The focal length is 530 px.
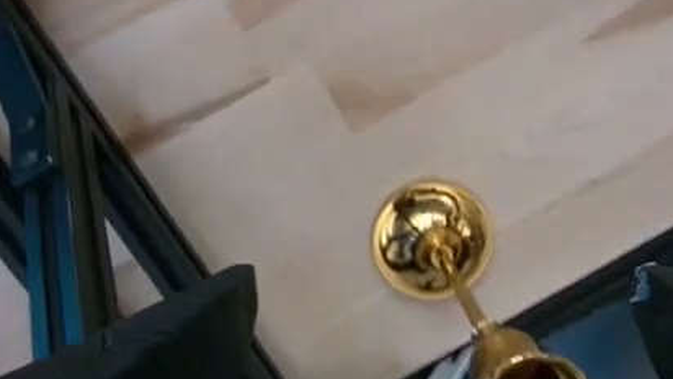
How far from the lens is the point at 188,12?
0.893 feet

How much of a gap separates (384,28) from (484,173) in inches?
3.74

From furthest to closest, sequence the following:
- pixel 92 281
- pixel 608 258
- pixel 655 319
pixel 608 258 > pixel 92 281 > pixel 655 319

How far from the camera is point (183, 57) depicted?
277mm

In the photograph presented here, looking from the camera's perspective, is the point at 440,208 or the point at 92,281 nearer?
the point at 92,281

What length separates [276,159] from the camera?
287 mm

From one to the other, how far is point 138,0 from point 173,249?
0.124 metres

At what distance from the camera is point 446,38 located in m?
0.273

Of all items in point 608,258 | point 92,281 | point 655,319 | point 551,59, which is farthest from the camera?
point 608,258

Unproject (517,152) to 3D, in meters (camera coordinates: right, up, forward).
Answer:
(0.100, 0.020, 0.285)

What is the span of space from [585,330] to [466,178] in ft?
0.407

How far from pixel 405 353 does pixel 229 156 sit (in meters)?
0.153

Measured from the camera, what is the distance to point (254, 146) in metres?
0.286

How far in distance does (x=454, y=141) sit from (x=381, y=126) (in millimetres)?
41

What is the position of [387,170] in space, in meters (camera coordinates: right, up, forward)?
(0.029, 0.010, 0.288)

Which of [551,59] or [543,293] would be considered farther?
[543,293]

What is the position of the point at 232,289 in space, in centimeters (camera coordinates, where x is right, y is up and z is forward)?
(-1.8, -1.8, 9.5)

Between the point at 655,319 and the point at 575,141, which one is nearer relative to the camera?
the point at 655,319

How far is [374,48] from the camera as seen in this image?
275mm

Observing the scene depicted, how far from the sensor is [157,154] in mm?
287

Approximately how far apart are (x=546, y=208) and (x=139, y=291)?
0.230 meters

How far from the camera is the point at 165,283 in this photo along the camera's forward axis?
0.283 m

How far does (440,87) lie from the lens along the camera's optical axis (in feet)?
0.914
